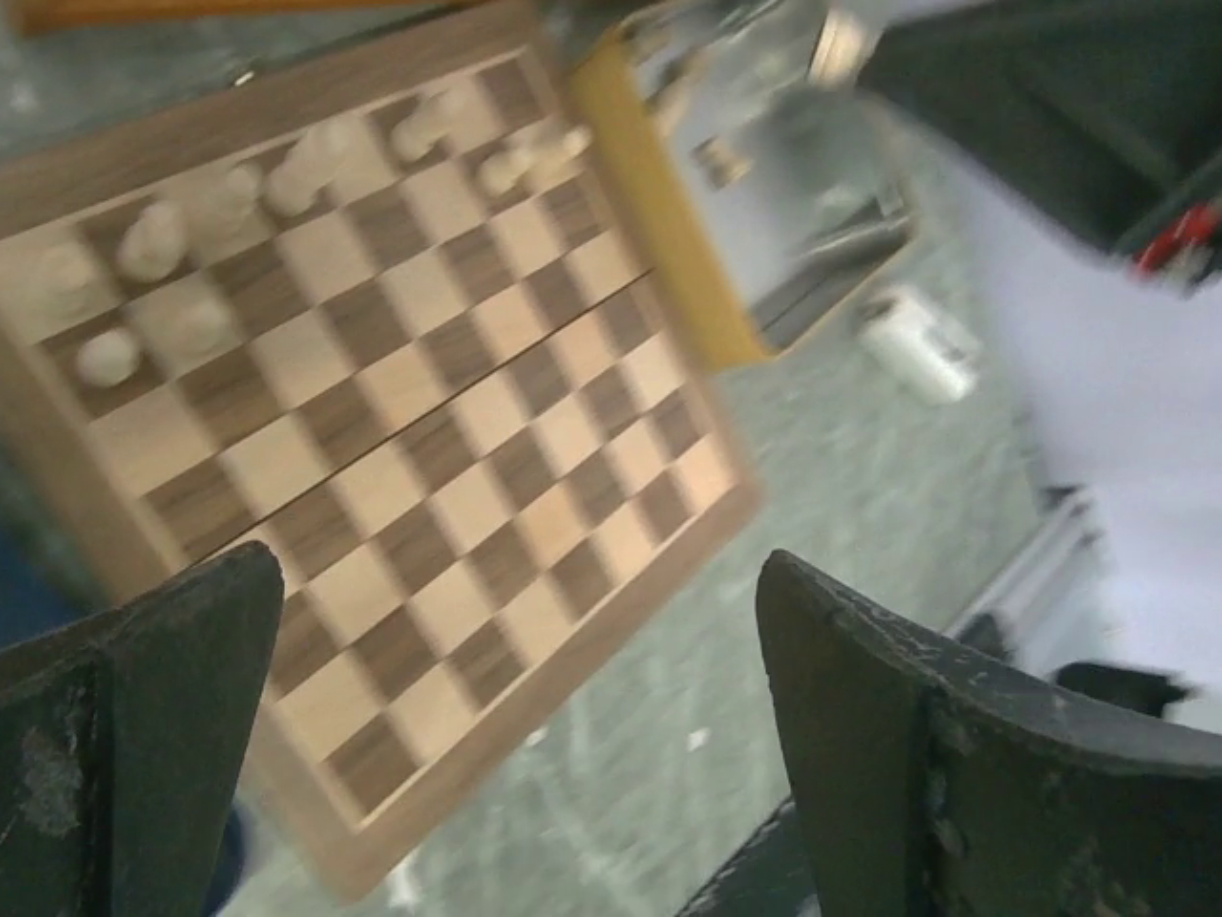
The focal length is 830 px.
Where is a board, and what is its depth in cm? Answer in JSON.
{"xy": [442, 425], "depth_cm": 34.7}
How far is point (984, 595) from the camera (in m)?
0.629
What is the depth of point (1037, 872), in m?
0.063
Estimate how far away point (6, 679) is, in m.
0.083
